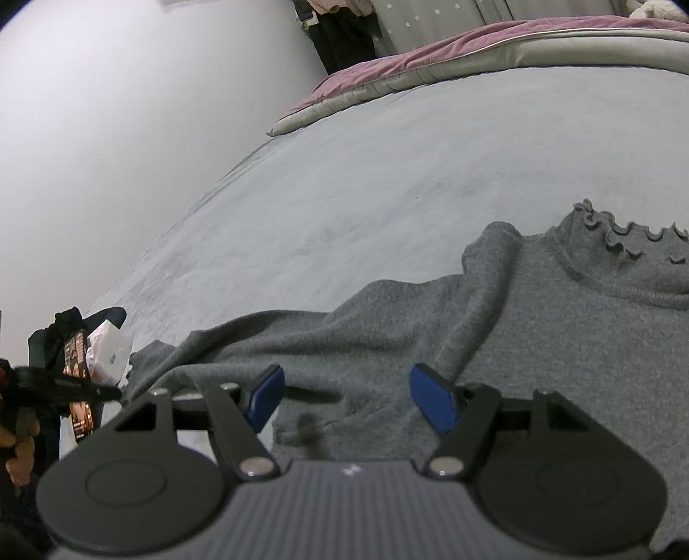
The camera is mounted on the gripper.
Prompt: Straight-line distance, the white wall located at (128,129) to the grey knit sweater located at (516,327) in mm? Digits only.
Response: 1800

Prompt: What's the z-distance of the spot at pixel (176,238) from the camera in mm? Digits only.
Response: 748

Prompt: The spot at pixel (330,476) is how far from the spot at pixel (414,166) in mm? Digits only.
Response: 377

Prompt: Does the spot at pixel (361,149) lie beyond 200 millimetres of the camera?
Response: yes

